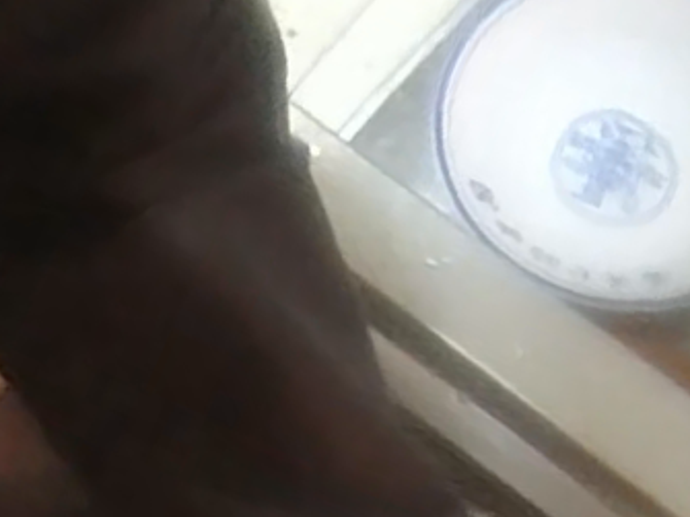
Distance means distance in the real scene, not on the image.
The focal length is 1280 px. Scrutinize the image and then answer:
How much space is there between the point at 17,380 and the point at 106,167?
79 millimetres

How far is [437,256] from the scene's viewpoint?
55.9 cm

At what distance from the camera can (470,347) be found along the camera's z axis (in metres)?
0.553

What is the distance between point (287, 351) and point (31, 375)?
0.250 feet

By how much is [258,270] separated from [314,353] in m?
0.027

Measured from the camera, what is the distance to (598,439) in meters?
0.540

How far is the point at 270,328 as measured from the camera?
1.147 feet

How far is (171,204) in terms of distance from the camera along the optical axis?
33.9 centimetres

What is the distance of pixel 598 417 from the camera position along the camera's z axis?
0.539m

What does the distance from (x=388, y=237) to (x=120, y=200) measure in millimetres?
239

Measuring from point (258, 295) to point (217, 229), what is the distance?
0.021 metres

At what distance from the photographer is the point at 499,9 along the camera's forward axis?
0.737 m

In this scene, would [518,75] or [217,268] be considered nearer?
[217,268]

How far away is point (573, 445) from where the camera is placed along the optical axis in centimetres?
54.2

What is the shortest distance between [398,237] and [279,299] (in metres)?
0.216

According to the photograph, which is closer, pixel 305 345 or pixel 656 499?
pixel 305 345

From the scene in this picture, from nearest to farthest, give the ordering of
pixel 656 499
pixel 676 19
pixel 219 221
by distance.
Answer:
1. pixel 219 221
2. pixel 656 499
3. pixel 676 19

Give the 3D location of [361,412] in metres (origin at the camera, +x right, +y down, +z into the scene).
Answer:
(0.005, 0.043, 0.351)

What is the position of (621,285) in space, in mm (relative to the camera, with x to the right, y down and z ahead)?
(151, 15, 691)

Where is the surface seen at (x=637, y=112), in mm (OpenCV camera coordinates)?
(173, -86, 746)

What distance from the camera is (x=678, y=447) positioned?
1.741ft

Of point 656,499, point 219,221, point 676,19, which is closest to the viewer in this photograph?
point 219,221
